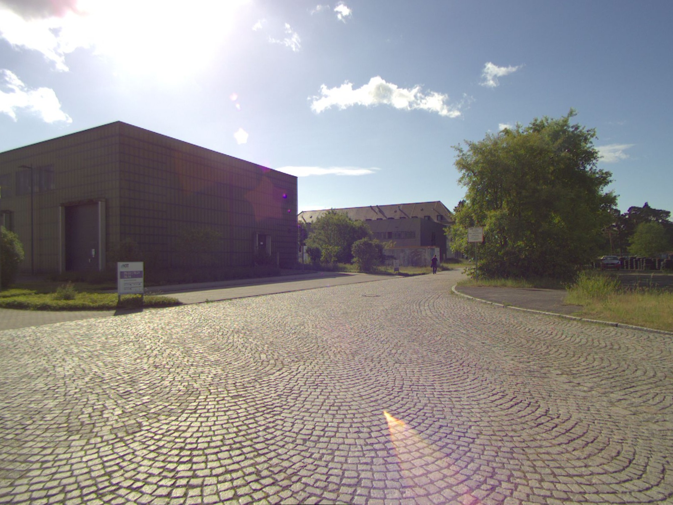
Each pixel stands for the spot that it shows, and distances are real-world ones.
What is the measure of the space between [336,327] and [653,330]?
256 inches

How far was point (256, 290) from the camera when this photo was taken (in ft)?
57.1

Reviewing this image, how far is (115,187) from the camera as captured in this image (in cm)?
2742

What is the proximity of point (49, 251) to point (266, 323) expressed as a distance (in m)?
29.9

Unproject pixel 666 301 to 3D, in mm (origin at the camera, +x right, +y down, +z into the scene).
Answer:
(8940, 1270, 11727)

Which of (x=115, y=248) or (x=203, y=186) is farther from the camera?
(x=203, y=186)

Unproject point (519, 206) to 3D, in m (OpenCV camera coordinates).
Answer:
(9.57, -2.28, 22.27)

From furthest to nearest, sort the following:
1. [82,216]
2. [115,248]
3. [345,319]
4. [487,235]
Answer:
[82,216], [487,235], [115,248], [345,319]

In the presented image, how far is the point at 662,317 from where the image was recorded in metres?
9.60

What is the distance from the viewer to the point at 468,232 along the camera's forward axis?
2243cm

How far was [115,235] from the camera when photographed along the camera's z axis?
27.4 meters

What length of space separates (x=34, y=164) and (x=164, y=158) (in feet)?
36.2

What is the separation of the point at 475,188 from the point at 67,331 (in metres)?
21.6

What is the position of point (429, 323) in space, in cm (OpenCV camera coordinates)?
(215, 158, 975)

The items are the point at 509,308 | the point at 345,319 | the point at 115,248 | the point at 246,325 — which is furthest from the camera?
the point at 115,248

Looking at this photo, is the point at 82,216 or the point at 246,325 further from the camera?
the point at 82,216

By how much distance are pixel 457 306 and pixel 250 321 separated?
659 centimetres

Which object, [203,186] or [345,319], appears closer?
[345,319]

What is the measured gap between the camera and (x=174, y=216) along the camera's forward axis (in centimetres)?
3159

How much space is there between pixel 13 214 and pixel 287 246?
25.1m

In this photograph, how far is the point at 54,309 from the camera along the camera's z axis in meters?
11.2

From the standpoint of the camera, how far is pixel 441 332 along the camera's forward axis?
8890 mm

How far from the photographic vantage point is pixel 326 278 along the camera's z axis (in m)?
25.9
